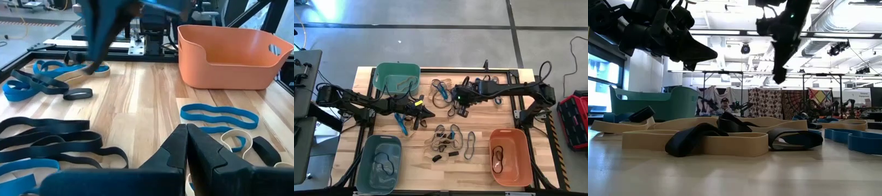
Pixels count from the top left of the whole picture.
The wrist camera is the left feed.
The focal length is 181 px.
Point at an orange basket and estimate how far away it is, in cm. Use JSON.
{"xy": [231, 55], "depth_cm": 57.9}
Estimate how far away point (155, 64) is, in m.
0.572
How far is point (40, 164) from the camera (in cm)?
24.8
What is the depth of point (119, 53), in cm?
60.9
